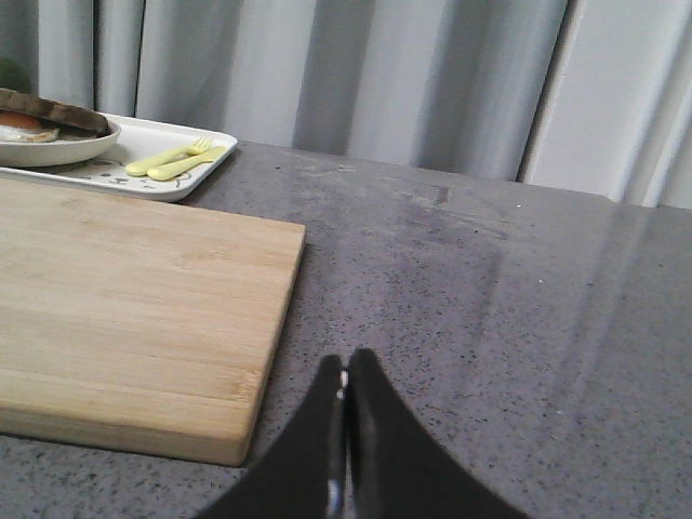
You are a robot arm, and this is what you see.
**Question:** Can you tell how far the point at (337, 184) is from the camera, in centimetres?
**Answer:** Somewhere near 62.0cm.

**Question:** What distance separates the point at (328, 406) from the camera, in centimetres?
**Answer:** It's about 8.9cm away.

**Question:** Which is farther from the spot the photo was taken from, the cutting board near (131, 304) or the point at (54, 64)?
**Answer:** The more distant is the point at (54, 64).

**Question:** Quick one: how much further out is the point at (659, 400) than the point at (529, 503), in centimetres?
**Answer:** By about 8.3cm.

**Question:** Let me know the depth of the point at (305, 52). I need it in centimetres.
**Answer:** Approximately 74.7cm.

